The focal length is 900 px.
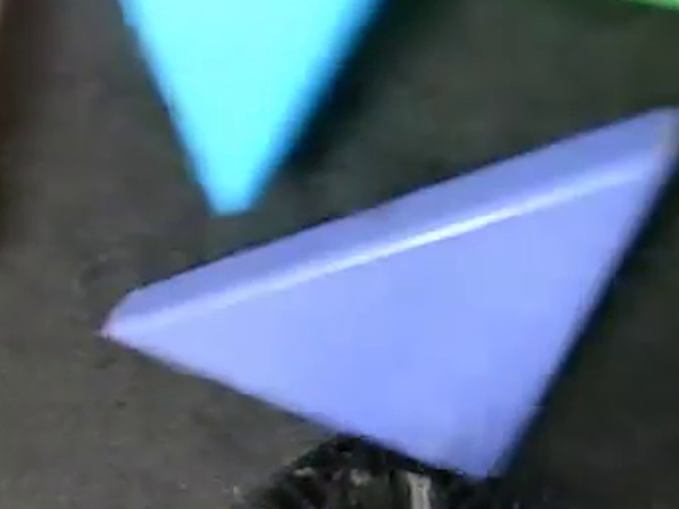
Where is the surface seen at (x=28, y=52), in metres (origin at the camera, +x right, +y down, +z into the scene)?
(-0.030, -0.020, 0.096)

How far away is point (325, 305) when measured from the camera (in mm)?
99

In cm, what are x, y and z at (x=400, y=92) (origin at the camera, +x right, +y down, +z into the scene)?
(0.6, -1.5, 8.4)

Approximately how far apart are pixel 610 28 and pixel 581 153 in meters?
0.011

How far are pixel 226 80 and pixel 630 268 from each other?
0.042 meters

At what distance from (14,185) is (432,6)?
0.054m

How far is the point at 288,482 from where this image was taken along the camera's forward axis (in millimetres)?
113

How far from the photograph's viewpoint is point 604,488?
106 mm

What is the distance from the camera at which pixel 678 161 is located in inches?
3.12

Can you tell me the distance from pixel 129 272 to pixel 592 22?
0.203 ft

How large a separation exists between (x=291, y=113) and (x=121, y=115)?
0.071 feet

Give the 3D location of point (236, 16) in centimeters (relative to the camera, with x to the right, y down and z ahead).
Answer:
(-0.8, -2.0, 8.0)

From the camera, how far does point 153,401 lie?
12.3cm

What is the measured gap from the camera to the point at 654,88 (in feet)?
0.247

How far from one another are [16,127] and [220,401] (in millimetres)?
41

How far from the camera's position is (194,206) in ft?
0.328

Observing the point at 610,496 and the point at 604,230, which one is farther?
the point at 610,496

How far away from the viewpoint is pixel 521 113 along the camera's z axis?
0.081 metres

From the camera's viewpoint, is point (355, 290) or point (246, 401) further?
point (246, 401)

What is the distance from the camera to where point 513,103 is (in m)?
0.080
